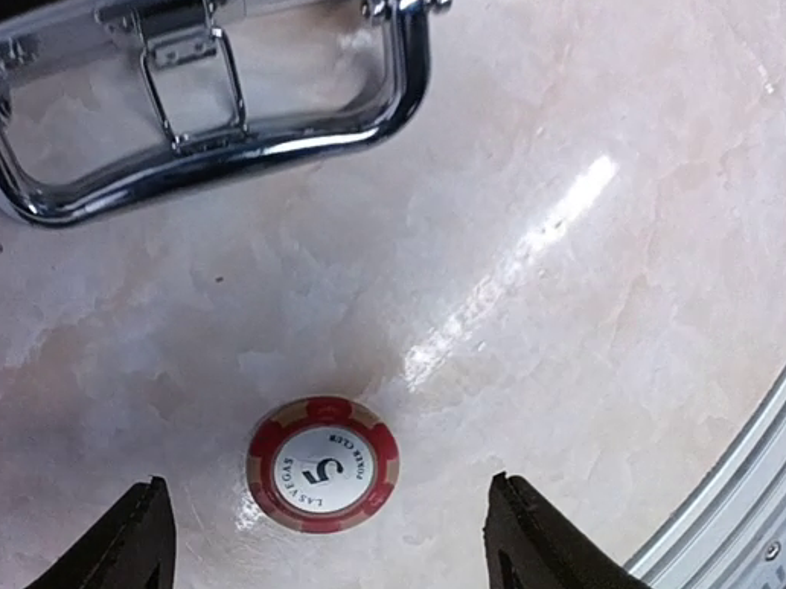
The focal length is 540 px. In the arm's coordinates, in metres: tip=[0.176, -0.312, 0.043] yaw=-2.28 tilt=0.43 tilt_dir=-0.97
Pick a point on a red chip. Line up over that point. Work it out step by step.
Red chip: pixel (322, 463)
Going straight down, the gripper lands at: (309, 436)
Offset right in the image ≈ 0.003 m
Offset up in the image ≈ -0.008 m
Image right, in the arm's axes = (cos(yaw), sin(yaw)) = (cos(-2.28), sin(-2.28)) = (-0.651, -0.759)
Image up, in the arm's axes = (-sin(yaw), cos(yaw)) = (0.759, -0.651)
Move = offset right × image right + offset up × image up = 0.003 × (-0.651, -0.759) + (-0.008) × (0.759, -0.651) = (-0.008, 0.003) m
Target = tip + move = (0.176, -0.312) + (-0.008, 0.003) = (0.168, -0.309) m
Length of the move = √((-0.008)² + 0.003²) = 0.009 m
Lined up before the move (within 0.02 m)? 0.009 < 0.02, so yes
